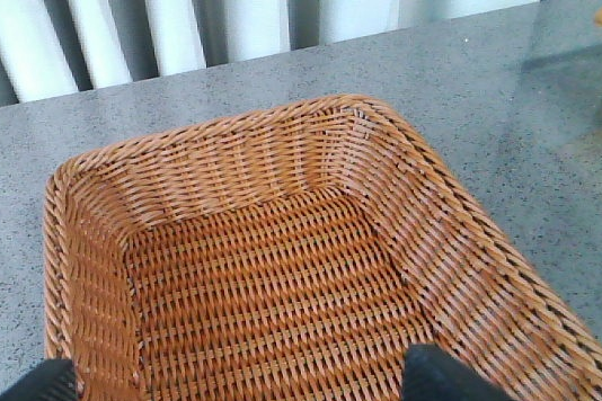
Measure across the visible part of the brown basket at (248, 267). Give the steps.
Real span ≈ 25.8 cm
Edge pixels: (46, 318), (574, 316)
Span in pixels = √((574 − 46)² + (318 − 316)²) = 528 px
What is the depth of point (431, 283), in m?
0.334
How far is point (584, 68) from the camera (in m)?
0.532
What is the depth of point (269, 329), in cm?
34.0
